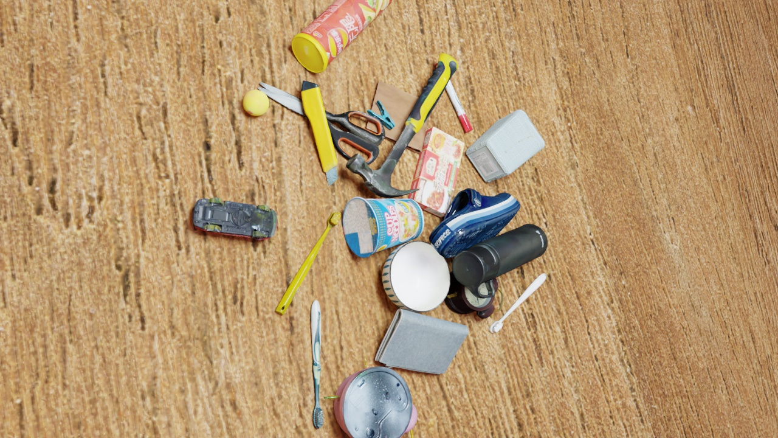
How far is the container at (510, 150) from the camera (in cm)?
107.0
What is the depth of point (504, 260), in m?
0.947
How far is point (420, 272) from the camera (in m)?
0.897
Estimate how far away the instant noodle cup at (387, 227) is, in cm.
91.8
